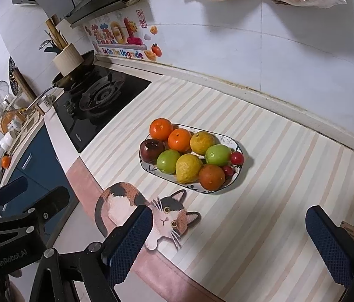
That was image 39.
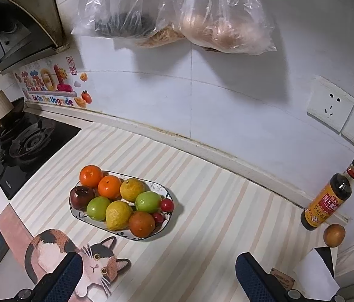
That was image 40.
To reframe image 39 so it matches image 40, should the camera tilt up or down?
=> Up.
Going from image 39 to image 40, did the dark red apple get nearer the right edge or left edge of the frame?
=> Left edge.
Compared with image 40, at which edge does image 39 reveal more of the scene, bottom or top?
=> Bottom.
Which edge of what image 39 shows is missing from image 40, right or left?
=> Left.
